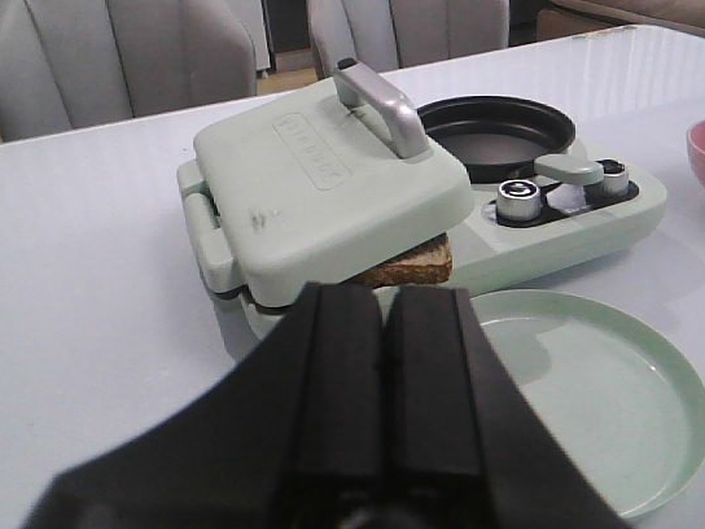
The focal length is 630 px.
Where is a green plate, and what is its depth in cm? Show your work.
Location: (614, 392)
Opposite edges: (536, 290), (686, 482)
Span in the image = sqrt((686 - 536)^2 + (482 - 290)^2) = 244 px
True span: about 15.8 cm
Depth = focal length * true span / span in the image = 630 * 15.8 / 244 = 40.8 cm
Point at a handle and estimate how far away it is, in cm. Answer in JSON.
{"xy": [358, 84], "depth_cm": 48.4}
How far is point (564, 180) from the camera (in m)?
0.471
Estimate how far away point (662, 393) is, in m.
0.399
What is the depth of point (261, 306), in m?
0.410
